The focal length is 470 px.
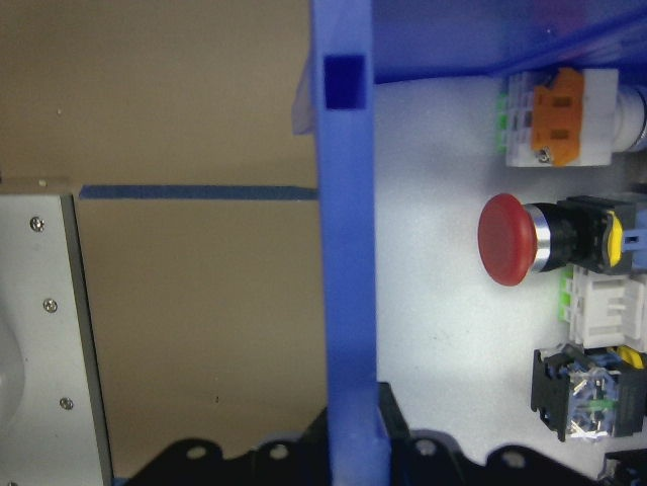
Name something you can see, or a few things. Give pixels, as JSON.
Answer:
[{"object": "red push-button", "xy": [505, 239]}]

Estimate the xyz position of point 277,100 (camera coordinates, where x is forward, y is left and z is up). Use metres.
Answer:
(0.305, 0.033, 0.092)

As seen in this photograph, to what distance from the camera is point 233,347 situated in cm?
34.9

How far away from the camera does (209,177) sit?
32.1cm

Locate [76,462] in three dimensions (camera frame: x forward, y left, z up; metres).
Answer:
(0.375, 0.202, -0.177)

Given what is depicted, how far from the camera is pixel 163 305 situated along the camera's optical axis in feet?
1.14

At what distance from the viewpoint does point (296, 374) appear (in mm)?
349

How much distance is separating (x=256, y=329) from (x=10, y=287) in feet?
0.61

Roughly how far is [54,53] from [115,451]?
30.4 cm

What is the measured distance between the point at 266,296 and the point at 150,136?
13.6cm

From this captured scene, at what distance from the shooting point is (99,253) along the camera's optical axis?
0.34m

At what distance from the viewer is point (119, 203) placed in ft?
1.09

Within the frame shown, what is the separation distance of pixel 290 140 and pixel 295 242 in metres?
0.07

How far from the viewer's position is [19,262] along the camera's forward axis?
34.1 centimetres

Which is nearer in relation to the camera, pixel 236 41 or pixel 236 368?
pixel 236 41

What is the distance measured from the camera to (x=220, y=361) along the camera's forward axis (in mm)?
353

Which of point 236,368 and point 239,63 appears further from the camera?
point 236,368
